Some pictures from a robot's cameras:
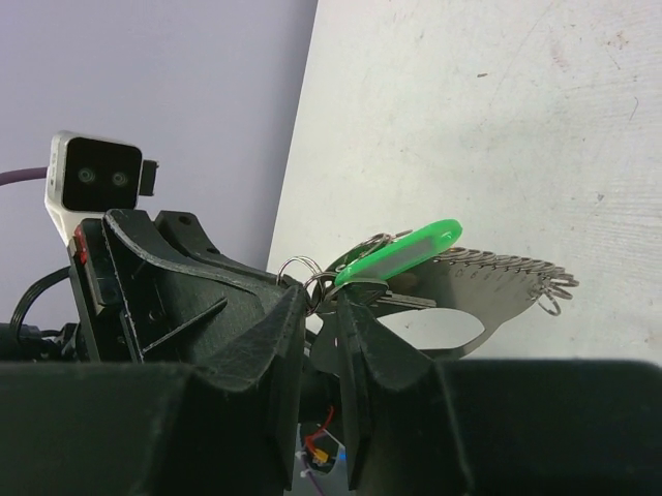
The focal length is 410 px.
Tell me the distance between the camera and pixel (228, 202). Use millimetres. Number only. 742
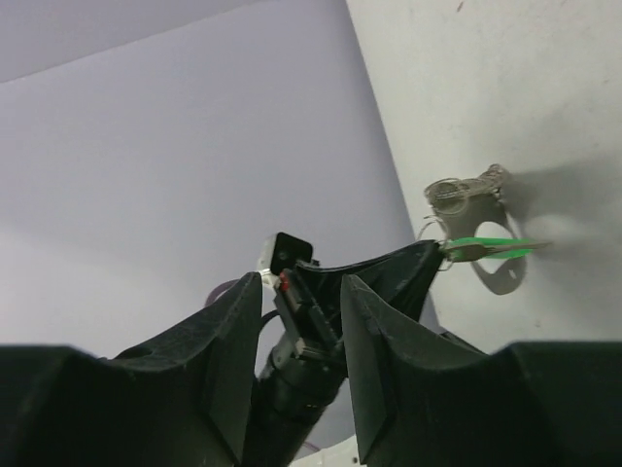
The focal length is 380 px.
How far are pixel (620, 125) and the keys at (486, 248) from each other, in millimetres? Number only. 91
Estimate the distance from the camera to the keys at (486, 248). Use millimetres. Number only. 211
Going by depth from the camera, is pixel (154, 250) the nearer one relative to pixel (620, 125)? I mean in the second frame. No
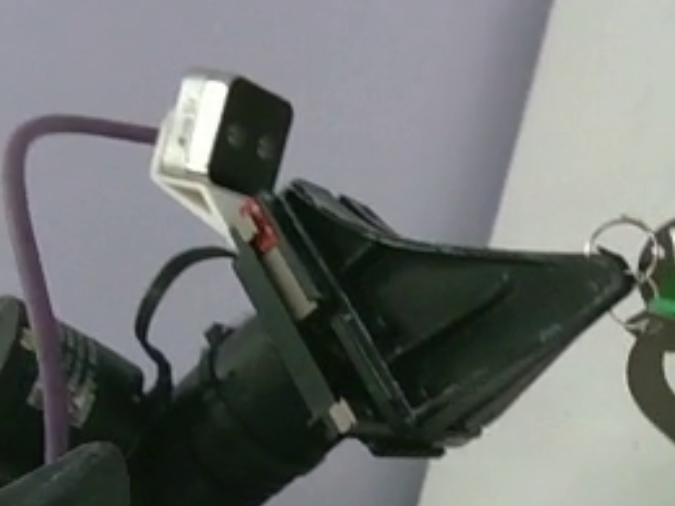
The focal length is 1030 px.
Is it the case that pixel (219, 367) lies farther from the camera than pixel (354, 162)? No
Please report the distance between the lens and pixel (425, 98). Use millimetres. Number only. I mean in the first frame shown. 489
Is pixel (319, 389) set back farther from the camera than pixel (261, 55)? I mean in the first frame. No
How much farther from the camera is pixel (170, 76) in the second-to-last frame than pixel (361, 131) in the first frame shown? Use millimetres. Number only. 209
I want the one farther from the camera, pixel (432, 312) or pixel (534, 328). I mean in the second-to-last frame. pixel (432, 312)
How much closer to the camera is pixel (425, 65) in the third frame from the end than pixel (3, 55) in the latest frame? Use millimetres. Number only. 327
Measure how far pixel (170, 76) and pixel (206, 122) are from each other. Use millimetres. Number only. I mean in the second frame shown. 127
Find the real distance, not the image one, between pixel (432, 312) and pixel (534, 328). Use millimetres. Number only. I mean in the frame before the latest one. 408
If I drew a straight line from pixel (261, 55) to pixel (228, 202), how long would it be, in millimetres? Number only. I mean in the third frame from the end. 274
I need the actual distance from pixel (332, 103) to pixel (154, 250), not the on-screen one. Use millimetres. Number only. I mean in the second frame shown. 466
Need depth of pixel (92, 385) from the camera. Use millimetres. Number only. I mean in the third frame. 349
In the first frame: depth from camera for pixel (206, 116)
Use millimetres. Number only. 697
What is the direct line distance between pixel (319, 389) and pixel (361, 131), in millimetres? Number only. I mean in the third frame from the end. 358
